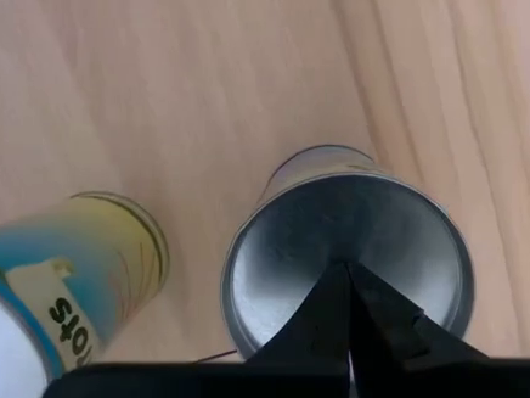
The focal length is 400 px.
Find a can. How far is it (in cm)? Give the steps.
Pixel: (340, 213)
Opposite edges: (228, 257), (460, 234)
Size in the image = sqrt((460 - 228)^2 + (257 - 234)^2) = 233 px
Physical size ≈ 6.6 cm
Depth = focal length * physical size / size in the image = 400 * 6.6 / 233 = 11.3 cm
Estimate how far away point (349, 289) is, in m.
0.089
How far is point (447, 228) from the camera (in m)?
0.110
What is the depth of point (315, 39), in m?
0.213
